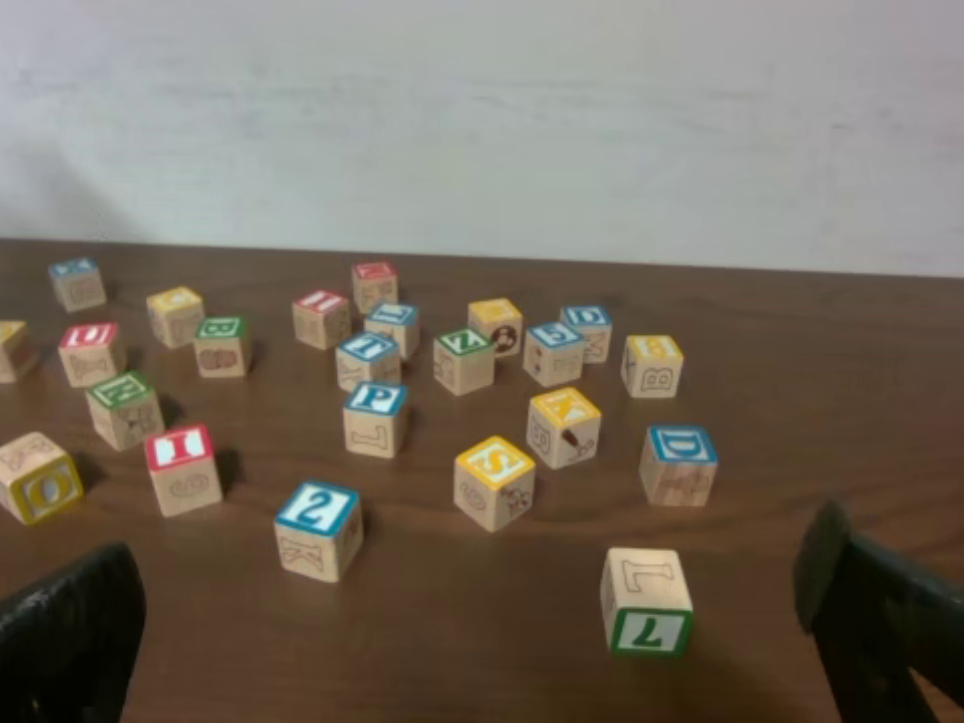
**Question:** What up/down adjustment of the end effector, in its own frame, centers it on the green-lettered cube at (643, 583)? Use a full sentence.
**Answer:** In the gripper's own frame, the vertical correction needed to align with the green-lettered cube at (643, 583) is 11.5 cm down.

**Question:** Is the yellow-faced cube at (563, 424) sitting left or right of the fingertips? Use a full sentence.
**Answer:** With the gripper as reference, the yellow-faced cube at (563, 424) sits to the right.

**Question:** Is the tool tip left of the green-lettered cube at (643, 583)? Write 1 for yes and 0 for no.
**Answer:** 1

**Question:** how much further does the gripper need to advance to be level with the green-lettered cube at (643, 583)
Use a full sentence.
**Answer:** Along the gripper's pointing direction, the green-lettered cube at (643, 583) lies ahead of the fingertips by 12.4 cm.

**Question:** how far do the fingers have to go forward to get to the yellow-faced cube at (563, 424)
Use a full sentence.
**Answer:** Measured along the approach axis, the fingertips are short of the yellow-faced cube at (563, 424) by 22.7 cm.

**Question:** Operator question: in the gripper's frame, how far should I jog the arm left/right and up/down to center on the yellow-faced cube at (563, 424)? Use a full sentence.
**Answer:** To line the gripper up with the yellow-faced cube at (563, 424) in its own frame, it should move 5.2 cm right and 10.3 cm down.

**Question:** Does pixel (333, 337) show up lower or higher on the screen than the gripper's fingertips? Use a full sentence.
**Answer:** Pixel (333, 337) is higher in the shot.

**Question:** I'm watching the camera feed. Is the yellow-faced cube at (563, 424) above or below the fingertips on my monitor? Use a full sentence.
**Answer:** The yellow-faced cube at (563, 424) appears above the fingertips in the picture.

